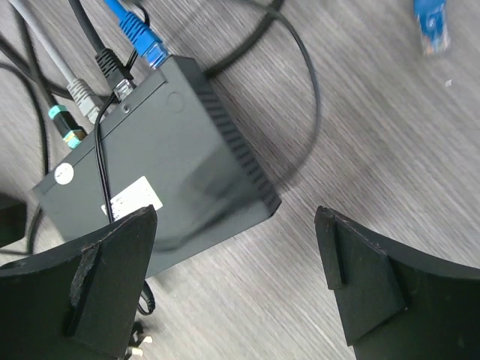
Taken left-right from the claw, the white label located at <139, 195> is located 61 mm to the left.
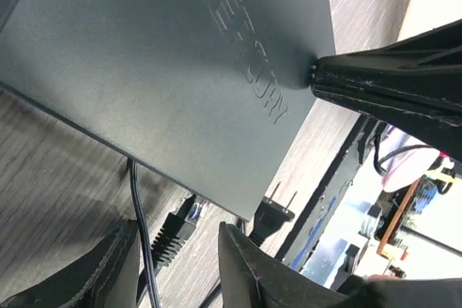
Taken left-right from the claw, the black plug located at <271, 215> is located 62 mm to the right.
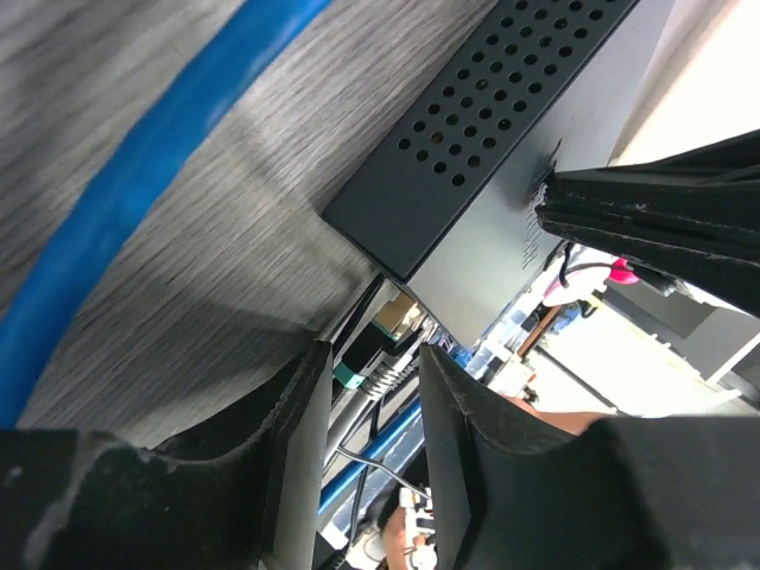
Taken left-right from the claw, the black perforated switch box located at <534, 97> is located 35 mm to the right.
